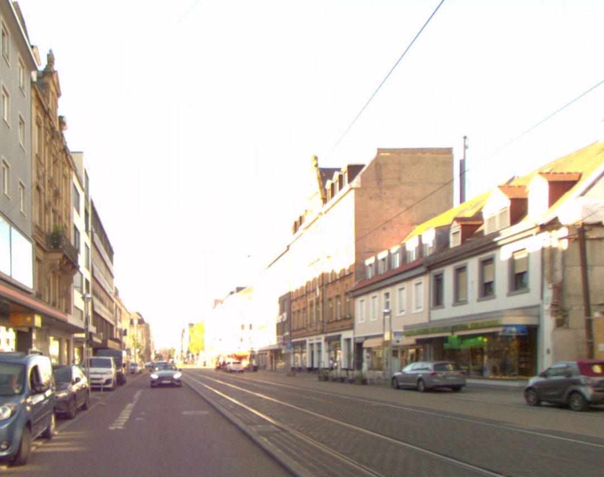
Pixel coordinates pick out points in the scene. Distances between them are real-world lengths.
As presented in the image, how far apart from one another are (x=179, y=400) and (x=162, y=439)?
992cm

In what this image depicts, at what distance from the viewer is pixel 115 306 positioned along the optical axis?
2609 inches

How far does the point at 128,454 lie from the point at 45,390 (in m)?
1.98

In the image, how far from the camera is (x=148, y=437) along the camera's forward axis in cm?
983

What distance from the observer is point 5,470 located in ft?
19.3

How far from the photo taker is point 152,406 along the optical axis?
16651 millimetres

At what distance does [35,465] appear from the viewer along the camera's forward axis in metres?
6.90

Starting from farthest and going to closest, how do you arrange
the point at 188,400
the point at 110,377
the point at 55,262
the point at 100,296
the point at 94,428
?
1. the point at 100,296
2. the point at 55,262
3. the point at 110,377
4. the point at 188,400
5. the point at 94,428

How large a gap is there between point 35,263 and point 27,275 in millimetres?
1614

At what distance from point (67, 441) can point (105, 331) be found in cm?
4871

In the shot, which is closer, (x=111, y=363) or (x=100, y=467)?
(x=100, y=467)

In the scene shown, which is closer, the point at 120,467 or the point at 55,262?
the point at 120,467

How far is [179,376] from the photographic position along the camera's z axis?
28.8 m

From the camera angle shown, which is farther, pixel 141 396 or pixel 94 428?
pixel 141 396

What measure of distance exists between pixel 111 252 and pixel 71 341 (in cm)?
3287

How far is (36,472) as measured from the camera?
644 cm

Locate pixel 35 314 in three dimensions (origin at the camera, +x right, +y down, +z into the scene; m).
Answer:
(-10.60, 2.59, 17.79)

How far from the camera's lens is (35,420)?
23.6 feet

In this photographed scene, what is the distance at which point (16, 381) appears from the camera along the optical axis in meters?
7.14

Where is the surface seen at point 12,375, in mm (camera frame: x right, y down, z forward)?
(-4839, 2081, 7198)

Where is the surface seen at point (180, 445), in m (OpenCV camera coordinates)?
(-2.39, 3.85, 8.91)

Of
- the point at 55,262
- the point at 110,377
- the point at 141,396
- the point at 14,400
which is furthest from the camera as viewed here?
the point at 55,262

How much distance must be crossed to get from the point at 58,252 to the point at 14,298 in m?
13.1
